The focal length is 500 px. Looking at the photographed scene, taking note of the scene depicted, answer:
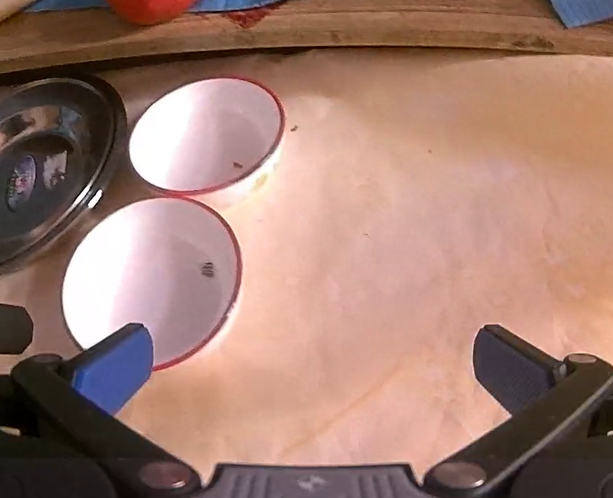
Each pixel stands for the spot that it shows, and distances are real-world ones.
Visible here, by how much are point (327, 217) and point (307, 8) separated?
11.1 cm

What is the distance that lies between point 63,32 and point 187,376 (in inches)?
8.91

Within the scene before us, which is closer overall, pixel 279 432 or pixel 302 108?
pixel 279 432

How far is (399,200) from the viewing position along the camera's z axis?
24.9cm

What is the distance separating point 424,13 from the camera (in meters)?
0.230

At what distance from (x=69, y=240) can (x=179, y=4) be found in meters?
0.143

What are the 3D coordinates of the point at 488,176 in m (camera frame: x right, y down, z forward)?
(0.095, -0.037, 0.249)

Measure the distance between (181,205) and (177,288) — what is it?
40 mm

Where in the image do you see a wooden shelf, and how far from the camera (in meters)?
[307, 28], 0.236 meters

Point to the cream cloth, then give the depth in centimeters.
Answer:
[509,211], 23.6 centimeters

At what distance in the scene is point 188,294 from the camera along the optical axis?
234 millimetres

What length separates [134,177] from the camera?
274 millimetres

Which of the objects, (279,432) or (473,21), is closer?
(279,432)

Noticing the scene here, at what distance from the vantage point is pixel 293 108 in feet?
0.948

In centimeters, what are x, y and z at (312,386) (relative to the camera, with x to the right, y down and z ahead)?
(0.2, 5.8, 20.5)

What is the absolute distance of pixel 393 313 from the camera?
21.7 cm

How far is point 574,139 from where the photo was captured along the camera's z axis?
22.9cm

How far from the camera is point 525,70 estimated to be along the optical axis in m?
0.225

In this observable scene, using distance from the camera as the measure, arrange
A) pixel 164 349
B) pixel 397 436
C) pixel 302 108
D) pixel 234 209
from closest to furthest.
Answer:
pixel 397 436 < pixel 164 349 < pixel 234 209 < pixel 302 108
